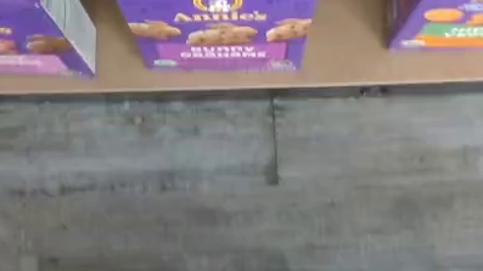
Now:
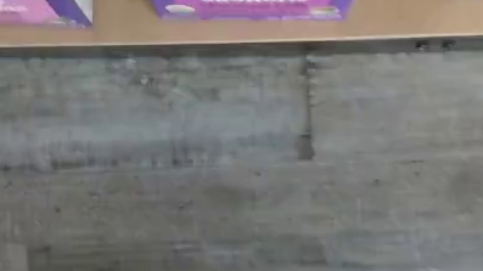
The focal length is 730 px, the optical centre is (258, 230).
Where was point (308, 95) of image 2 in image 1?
[274, 132]
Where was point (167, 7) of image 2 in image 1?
[155, 62]
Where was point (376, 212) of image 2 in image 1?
[331, 229]
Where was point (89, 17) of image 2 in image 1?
[92, 70]
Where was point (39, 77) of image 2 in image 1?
[50, 118]
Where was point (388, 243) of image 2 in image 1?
[342, 255]
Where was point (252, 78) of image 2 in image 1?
[228, 118]
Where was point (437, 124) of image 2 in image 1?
[381, 156]
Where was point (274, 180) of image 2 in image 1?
[245, 202]
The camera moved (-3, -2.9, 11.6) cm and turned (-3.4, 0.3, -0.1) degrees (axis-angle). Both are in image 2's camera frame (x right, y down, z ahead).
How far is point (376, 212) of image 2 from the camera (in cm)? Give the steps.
In image 1: (331, 229)
Lens distortion: small
With the camera's turn undone = (331, 229) rotated by (3.4, -0.3, 0.1) degrees = (327, 186)
Parallax in x = 327 − 376 = -49 px
Pixels from centre = 327 − 258 = 69 px
Depth = (focal length × move right − pixels from centre × move ahead) / parallax = (730 × (-3) − 69 × 11.6) / (-49) = (-2190 − 800.4) / (-49) = -2990.4 / (-49) = 61.0 cm
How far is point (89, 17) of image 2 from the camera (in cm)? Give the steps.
In image 1: (92, 70)
Lens distortion: small
With the camera's turn undone = (92, 70) rotated by (3.4, -0.3, 0.1) degrees = (86, 23)
Parallax in y = 23 − 17 = 6 px, too small to triangulate
Estimated depth ≈ 52.6 cm
